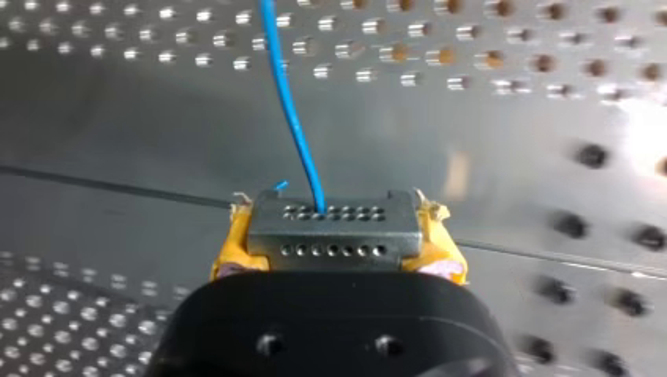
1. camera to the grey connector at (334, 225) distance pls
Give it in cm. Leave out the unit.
12.0
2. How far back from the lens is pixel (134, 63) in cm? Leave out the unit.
24.0
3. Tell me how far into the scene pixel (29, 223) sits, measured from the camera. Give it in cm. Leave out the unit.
28.0
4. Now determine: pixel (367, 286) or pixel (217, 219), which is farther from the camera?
pixel (217, 219)
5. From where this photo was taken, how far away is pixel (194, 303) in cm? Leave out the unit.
8.3
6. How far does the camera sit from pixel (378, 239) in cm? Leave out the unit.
11.8
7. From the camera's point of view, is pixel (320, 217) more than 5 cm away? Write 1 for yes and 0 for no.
1
